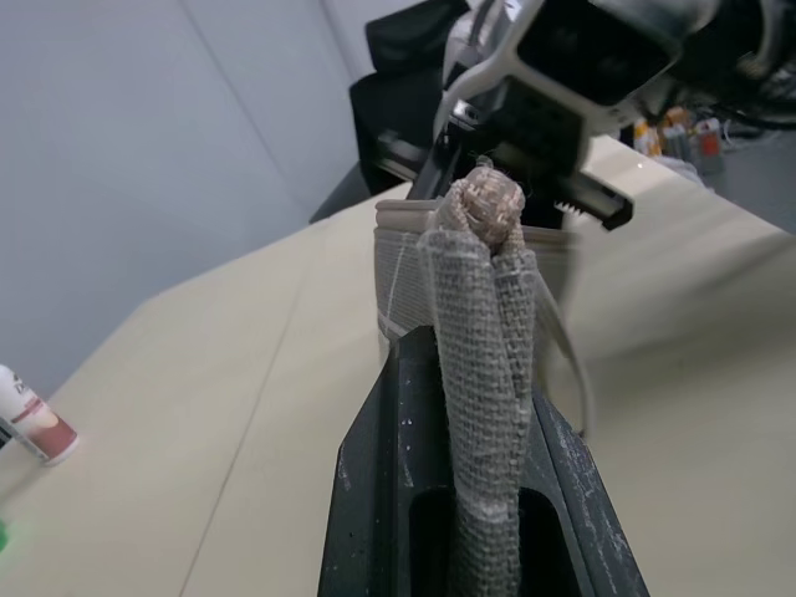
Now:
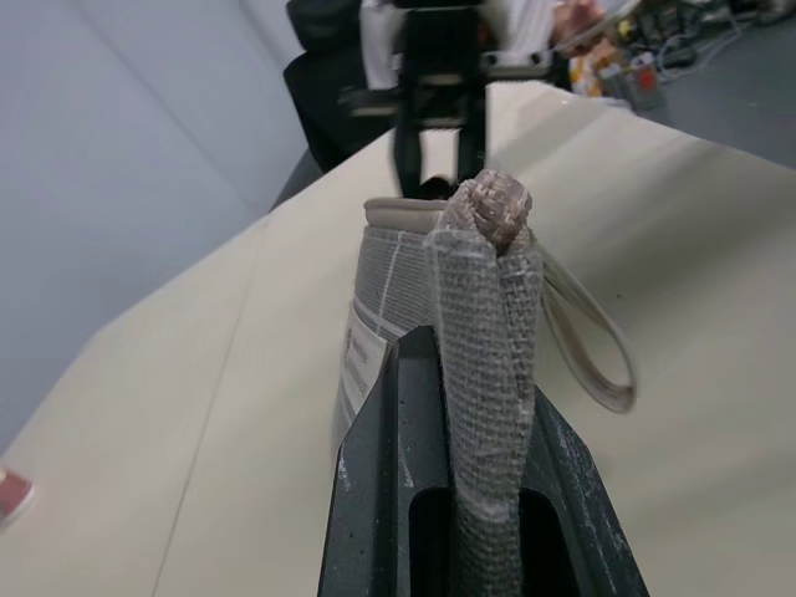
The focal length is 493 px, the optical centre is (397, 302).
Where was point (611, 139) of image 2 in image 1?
[683, 210]
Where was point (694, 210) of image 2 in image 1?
[760, 294]
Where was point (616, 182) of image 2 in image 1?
[684, 252]
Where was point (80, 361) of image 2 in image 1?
[127, 326]
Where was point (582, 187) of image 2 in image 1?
[650, 251]
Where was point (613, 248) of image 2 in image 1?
[676, 315]
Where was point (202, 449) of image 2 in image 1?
[249, 432]
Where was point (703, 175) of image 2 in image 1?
[772, 262]
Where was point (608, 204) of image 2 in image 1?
[675, 273]
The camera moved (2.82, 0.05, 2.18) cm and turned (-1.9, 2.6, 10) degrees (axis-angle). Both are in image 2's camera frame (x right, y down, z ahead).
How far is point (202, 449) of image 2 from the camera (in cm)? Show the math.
Match in image 1: (249, 432)
Lens distortion: small
Corrected for the turn = (249, 432) rotated by (1.9, -2.6, -10) degrees = (250, 442)
Parallax in x = 250 - 202 = 48 px
Pixels from centre = 250 - 397 = -147 px
Depth = (focal length · move right - pixels from centre · move ahead) / parallax = (493 · 2.82 - (-147) · 2.18) / 48 = (1390.26 - (-320.46)) / 48 = 1710.72 / 48 = 35.6 cm
